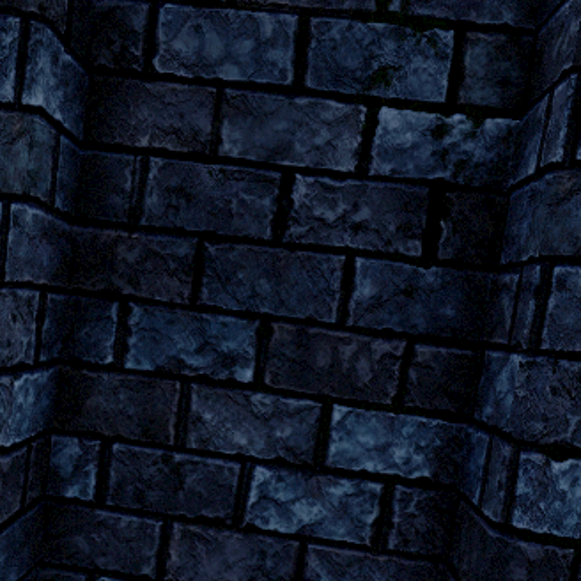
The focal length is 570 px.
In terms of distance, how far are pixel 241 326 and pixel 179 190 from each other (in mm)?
383

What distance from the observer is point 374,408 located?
1.45 meters

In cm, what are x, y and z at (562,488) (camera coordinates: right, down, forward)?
(55, 41, 116)

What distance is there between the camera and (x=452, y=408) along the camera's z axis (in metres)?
1.46

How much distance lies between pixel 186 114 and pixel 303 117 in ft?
0.97

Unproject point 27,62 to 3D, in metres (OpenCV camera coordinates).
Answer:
(-0.56, -0.47, 1.22)

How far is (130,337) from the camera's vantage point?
146cm

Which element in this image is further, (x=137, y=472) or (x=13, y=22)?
(x=137, y=472)

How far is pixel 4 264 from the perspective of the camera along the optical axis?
1.19 metres

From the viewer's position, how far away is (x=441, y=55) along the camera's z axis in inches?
59.4

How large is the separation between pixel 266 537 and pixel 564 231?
996mm

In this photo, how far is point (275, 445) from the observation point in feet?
4.74

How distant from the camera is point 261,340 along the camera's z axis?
4.79 ft

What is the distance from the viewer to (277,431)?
1.45 meters

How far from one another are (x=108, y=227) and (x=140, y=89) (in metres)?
0.36

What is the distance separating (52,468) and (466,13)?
1.55 m

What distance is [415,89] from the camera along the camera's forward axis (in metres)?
1.50

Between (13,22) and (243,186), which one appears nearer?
(13,22)

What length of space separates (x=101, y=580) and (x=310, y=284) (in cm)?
98

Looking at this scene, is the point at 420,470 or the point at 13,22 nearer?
the point at 13,22

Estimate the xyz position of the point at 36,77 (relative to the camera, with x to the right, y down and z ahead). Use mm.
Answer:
(-545, -446, 1230)
